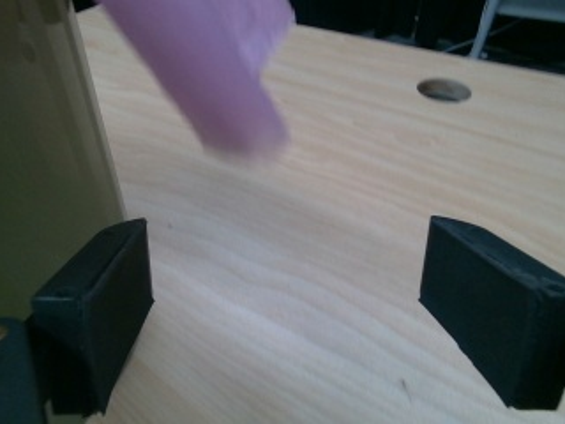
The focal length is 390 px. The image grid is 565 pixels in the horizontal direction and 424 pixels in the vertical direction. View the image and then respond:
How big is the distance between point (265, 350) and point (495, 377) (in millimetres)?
134

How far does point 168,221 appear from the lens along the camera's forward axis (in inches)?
10.05

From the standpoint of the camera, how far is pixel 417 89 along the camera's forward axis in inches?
15.12

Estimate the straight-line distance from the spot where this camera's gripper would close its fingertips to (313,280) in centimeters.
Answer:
11.7

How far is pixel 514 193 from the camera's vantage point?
276 millimetres

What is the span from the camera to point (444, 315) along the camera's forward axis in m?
0.09

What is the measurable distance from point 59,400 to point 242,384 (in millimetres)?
129

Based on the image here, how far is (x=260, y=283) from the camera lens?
221 millimetres

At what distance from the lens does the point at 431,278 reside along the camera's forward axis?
9.3cm

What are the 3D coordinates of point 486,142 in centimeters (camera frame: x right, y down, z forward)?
(16.3, -5.6, 32.0)

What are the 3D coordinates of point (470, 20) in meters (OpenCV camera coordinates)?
(0.891, -0.913, 1.888)

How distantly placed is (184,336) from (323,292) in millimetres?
80

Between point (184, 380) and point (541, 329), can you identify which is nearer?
point (541, 329)

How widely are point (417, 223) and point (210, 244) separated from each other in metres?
0.13

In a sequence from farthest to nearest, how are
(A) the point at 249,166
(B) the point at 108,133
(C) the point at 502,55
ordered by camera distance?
(C) the point at 502,55
(B) the point at 108,133
(A) the point at 249,166

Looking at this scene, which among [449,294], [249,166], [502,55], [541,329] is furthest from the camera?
[502,55]

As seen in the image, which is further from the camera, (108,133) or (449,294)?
(108,133)

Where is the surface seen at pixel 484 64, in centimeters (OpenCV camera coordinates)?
(21.4, -15.7, 42.2)

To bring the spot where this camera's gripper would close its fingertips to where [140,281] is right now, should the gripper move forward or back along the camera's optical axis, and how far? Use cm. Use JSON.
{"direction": "back", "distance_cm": 2.9}

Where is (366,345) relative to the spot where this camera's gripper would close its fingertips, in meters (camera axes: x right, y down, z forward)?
(0.042, 0.060, 0.084)

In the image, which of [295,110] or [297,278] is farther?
[295,110]

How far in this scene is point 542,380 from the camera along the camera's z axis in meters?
0.07

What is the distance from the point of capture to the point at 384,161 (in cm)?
30.2

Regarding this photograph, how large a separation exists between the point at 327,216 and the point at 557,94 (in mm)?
276

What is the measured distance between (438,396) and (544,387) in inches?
4.96

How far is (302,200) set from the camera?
27.1cm

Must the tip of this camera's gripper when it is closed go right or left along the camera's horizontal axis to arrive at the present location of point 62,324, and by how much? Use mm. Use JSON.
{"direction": "left", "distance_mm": 36}
